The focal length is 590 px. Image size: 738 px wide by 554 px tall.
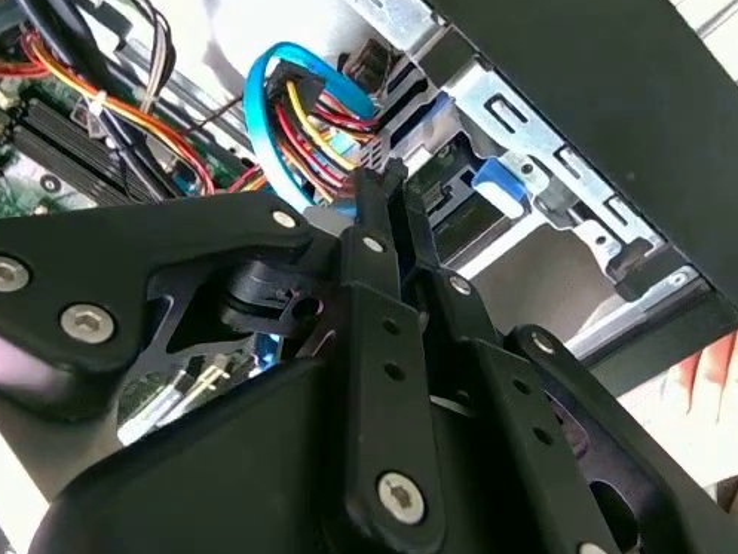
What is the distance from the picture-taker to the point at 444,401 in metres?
0.097

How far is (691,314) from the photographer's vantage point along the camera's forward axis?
0.183m

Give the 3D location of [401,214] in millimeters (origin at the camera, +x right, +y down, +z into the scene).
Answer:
(8, -16, 152)

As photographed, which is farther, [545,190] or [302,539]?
[545,190]

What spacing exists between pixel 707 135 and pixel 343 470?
0.134 meters

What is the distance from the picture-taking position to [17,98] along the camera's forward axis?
0.947 ft

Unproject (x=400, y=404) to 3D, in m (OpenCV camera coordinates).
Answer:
(0.004, 0.017, 0.078)

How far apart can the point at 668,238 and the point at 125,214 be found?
0.477ft

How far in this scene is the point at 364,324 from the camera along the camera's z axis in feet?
0.292

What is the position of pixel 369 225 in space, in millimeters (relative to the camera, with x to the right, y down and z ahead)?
(0, -12, 132)

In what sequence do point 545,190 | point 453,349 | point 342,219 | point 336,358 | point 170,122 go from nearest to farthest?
point 336,358
point 453,349
point 342,219
point 545,190
point 170,122

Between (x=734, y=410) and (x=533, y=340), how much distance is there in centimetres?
35.4

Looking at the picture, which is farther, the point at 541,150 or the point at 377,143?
the point at 377,143

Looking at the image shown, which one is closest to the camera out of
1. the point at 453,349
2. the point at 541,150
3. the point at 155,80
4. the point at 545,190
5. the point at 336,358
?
the point at 336,358

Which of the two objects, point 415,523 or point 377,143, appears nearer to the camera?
point 415,523

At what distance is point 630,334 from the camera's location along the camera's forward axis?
0.192 m

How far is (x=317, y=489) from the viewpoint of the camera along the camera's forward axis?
69 millimetres

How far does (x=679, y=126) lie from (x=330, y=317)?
0.353 ft

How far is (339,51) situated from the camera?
0.996 feet

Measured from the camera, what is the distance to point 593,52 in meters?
0.138

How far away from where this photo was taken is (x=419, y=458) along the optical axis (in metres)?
0.072

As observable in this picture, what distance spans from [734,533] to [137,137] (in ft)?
0.810

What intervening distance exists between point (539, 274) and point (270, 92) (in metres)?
0.138
